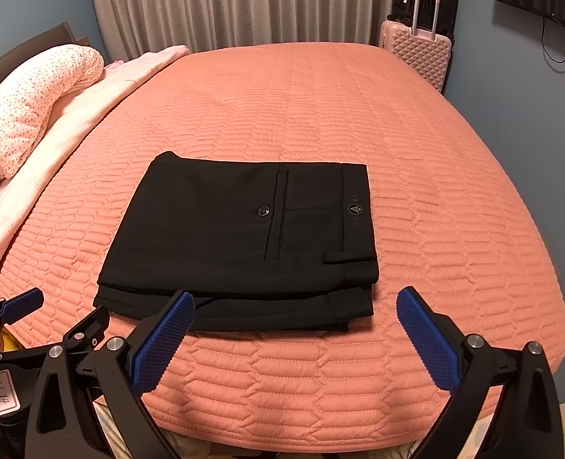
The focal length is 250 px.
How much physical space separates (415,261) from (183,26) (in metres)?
2.043

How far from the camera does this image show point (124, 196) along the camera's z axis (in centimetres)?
36.6

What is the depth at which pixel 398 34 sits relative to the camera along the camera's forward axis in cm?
100.1

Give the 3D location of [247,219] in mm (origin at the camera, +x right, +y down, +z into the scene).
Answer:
(-37, -11, 273)

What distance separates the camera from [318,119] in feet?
1.500

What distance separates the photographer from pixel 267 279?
0.740ft

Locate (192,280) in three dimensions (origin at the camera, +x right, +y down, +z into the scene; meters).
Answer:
(-0.087, 0.049, 0.231)

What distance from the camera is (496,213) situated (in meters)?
0.295

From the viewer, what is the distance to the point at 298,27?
1297mm

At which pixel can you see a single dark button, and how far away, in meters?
(263, 211), 0.276 meters

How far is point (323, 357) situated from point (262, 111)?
18.52 inches

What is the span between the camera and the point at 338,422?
0.554ft

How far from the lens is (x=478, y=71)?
83.1cm

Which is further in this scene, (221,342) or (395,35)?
(395,35)

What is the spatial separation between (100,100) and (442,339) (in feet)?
3.504

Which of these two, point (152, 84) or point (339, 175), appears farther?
point (152, 84)

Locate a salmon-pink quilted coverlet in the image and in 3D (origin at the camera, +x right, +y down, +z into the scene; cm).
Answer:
[436,205], at (21.5, -3.3, 30.9)

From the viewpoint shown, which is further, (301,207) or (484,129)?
(484,129)

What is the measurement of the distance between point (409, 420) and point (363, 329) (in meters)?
0.105
